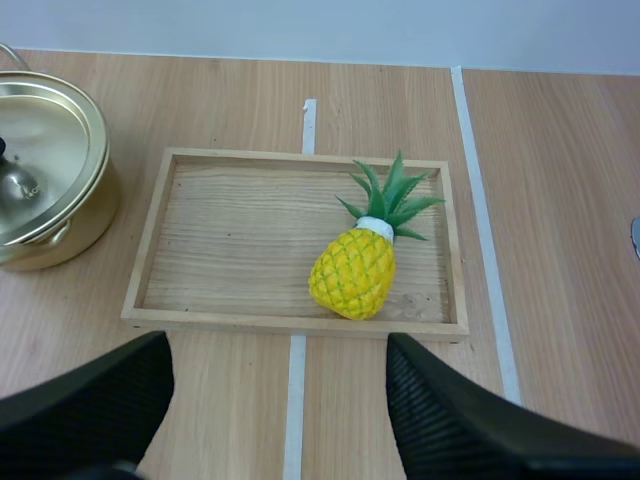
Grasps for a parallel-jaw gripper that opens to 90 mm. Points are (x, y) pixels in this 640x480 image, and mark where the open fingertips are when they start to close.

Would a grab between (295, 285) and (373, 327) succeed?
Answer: No

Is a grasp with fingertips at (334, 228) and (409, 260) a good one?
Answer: Yes

